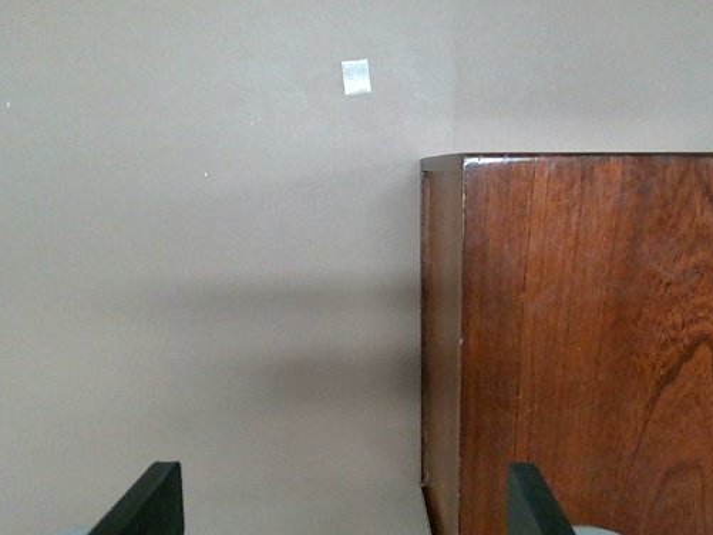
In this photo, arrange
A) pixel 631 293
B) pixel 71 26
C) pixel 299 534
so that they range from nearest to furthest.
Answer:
pixel 631 293 < pixel 71 26 < pixel 299 534

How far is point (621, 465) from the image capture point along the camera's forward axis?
35.3 cm

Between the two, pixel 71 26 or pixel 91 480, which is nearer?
pixel 71 26

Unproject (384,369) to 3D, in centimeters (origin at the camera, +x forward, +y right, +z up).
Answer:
(55.9, 2.9, -10.3)

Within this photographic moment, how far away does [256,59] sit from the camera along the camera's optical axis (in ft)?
1.666

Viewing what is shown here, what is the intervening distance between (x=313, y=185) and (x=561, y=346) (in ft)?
0.930

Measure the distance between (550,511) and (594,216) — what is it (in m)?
0.244

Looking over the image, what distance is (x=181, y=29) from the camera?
19.80 inches

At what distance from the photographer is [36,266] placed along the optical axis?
1.767ft

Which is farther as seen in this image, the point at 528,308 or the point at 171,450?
the point at 171,450

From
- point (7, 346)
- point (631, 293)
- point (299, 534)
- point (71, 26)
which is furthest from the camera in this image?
point (299, 534)

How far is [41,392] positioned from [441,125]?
1.552ft

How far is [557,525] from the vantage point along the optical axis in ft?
0.374

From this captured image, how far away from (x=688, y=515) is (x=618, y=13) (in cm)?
43.3

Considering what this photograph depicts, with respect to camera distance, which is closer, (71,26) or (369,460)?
(71,26)

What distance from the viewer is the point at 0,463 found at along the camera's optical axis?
1.876 feet

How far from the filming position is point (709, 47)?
1.675 ft

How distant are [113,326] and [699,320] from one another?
0.502 meters

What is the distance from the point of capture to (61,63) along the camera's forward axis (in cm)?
50.7

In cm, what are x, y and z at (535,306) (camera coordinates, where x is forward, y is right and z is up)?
(33.4, 11.0, -2.4)

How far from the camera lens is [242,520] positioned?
586 millimetres

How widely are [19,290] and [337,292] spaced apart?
0.307 metres

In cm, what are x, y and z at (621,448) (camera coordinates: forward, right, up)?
(35.1, 17.3, -11.9)
